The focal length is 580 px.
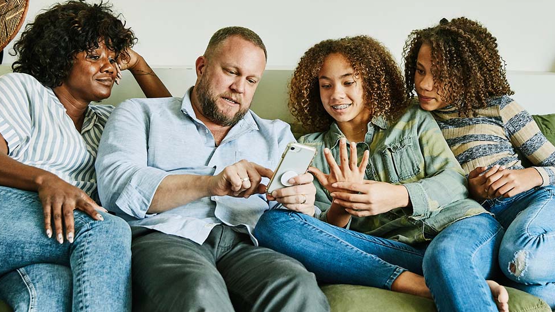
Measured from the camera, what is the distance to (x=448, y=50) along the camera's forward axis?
6.32 feet

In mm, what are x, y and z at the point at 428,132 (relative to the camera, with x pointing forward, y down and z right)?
(1845, -75, 477)

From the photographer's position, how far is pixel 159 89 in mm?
2109

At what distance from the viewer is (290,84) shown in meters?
2.15

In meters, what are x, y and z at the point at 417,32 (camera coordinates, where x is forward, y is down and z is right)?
(2.04, -0.43, 0.49)

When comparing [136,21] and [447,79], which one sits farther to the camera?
[136,21]

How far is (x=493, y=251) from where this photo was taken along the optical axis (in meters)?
1.57

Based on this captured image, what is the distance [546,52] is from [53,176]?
2211 mm

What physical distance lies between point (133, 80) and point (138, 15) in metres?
0.39

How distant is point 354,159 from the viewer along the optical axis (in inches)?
63.2

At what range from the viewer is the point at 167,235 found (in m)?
1.51

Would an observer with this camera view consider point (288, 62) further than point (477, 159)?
Yes

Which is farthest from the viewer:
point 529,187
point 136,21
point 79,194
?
point 136,21

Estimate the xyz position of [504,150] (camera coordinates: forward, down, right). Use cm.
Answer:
(187, -2, 73)

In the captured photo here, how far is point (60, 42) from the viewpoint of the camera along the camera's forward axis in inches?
71.1

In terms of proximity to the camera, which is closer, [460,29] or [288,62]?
[460,29]

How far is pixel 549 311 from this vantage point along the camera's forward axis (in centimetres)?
138

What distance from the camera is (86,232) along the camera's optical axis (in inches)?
52.0

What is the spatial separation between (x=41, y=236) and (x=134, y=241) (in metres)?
0.25

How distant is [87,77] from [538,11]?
1.98m

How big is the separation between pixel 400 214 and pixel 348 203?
0.24 m

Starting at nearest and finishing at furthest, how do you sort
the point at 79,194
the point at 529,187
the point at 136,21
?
the point at 79,194 → the point at 529,187 → the point at 136,21

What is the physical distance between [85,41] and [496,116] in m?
1.35
